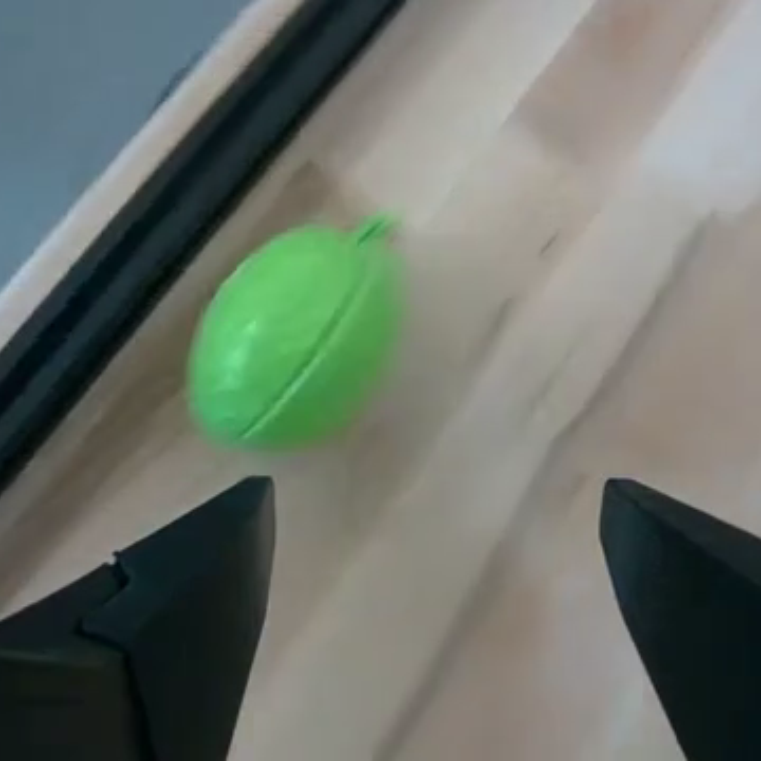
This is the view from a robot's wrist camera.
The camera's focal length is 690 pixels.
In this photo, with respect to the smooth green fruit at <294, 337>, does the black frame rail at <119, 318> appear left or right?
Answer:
left
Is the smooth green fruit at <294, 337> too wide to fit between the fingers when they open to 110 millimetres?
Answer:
no
